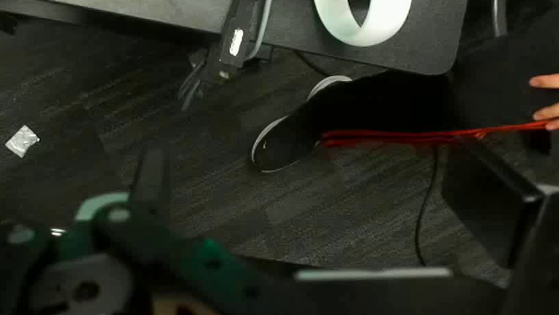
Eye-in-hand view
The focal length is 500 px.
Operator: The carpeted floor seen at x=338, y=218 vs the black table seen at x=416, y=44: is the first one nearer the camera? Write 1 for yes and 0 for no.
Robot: 0
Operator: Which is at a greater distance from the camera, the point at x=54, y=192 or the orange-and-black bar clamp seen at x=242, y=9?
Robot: The point at x=54, y=192.
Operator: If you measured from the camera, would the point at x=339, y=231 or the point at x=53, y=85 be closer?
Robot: The point at x=53, y=85.
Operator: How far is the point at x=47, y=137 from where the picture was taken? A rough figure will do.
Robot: Approximately 118 cm.
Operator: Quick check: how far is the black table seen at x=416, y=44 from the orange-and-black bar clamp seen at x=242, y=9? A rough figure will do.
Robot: Approximately 18 cm.
